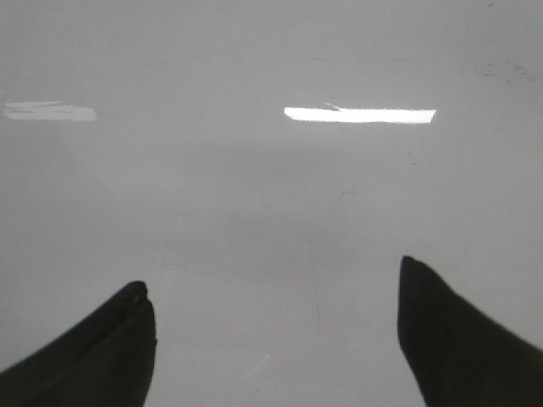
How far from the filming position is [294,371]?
1.193ft

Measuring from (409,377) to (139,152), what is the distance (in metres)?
0.285

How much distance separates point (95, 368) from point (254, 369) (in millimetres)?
306

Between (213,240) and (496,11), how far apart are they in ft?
0.865

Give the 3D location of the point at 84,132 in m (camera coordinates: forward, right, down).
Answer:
(0.351, -0.153, -0.058)

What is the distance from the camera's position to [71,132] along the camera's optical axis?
35.2 centimetres

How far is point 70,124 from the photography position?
35.2 centimetres

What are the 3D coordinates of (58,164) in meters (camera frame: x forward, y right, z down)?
(0.358, -0.177, -0.033)

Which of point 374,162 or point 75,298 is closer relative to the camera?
point 374,162

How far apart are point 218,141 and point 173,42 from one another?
0.273ft

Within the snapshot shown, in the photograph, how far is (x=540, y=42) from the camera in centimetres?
29.1

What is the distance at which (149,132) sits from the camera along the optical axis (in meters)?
0.342

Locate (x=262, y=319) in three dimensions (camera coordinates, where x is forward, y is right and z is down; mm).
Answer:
(358, -7, 96)

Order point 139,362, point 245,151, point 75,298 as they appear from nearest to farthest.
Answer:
point 139,362 → point 245,151 → point 75,298

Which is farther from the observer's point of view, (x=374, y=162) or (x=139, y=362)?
(x=374, y=162)

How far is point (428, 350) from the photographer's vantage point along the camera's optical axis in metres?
0.099

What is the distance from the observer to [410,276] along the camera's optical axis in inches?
4.32

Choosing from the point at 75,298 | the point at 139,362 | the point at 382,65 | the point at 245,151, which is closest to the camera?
the point at 139,362

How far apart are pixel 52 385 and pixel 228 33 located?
29.7 cm

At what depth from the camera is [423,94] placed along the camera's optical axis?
30.7 cm

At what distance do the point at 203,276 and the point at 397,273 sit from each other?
0.155m

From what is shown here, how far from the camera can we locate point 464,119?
0.307 meters
